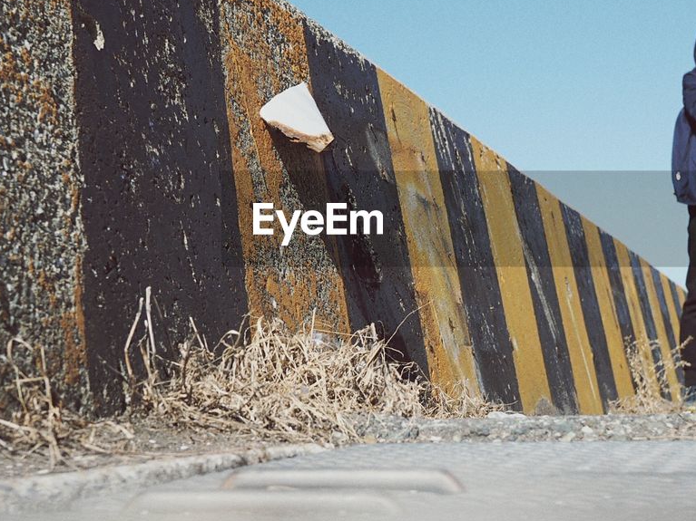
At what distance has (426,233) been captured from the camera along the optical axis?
425 centimetres

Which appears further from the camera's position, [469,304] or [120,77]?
[469,304]

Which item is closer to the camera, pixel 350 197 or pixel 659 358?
pixel 350 197

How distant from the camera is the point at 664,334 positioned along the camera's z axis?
9396 millimetres

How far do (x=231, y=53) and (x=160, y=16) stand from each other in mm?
388

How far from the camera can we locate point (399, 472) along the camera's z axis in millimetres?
1416

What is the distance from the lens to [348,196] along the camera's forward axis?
11.9 feet

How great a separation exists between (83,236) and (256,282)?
798mm

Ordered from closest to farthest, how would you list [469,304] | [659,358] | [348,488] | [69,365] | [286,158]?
[348,488], [69,365], [286,158], [469,304], [659,358]

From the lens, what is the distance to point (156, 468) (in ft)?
5.41

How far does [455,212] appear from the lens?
471 centimetres

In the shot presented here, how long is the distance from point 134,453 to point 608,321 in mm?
5652

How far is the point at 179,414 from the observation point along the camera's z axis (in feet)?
7.54

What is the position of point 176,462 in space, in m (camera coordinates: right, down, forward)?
(-0.28, 0.33, 1.69)

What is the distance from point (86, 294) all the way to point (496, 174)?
3.64 m

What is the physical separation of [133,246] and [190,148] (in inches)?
17.3

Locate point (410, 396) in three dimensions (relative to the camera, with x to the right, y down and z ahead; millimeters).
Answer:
(193, 417, 3184)

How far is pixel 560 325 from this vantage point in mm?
5764

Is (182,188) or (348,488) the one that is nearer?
(348,488)

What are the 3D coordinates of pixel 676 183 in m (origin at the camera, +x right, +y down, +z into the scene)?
(1.31, -0.31, 4.07)

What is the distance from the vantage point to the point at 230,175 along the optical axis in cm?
288

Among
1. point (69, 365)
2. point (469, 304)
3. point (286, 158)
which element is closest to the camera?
point (69, 365)

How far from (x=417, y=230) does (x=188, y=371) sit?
6.21 ft
